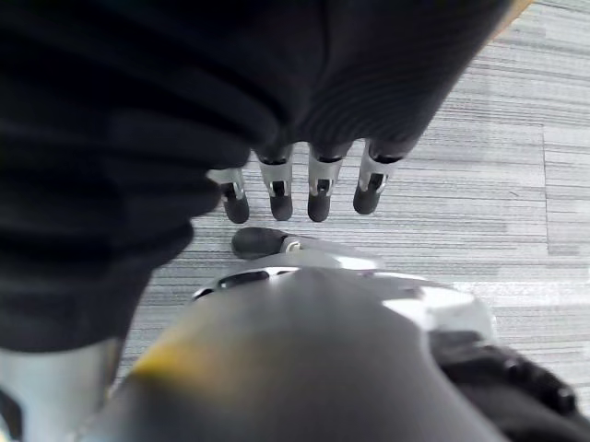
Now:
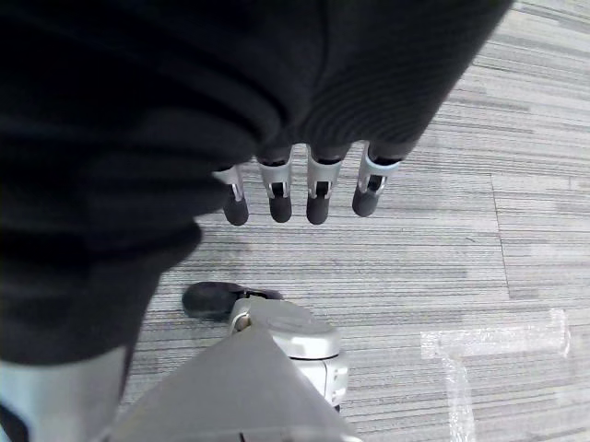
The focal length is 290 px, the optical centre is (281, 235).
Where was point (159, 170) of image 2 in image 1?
on the gripper
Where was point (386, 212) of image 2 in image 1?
[429, 163]
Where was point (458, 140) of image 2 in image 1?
[511, 87]
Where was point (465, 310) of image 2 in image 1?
[500, 264]
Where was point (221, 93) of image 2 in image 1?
on the gripper
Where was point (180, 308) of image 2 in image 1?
[229, 250]
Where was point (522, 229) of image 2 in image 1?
[569, 185]
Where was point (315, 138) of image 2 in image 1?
on the gripper
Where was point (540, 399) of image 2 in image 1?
[567, 350]
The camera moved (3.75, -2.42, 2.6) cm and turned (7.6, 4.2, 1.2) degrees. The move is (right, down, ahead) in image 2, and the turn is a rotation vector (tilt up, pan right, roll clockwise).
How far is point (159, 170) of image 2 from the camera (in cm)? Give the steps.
In image 1: it moves with the camera, so can't triangulate
Estimated depth ≈ 6.2 cm
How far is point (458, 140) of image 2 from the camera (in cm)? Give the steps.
In image 1: (511, 87)
Lens distortion: small
Corrected for the turn = (511, 87) rotated by (-7.6, -4.2, -1.2) degrees = (465, 135)
Shift in x = 465 − 458 = 7 px, too small to triangulate
Estimated depth ≈ 72.6 cm
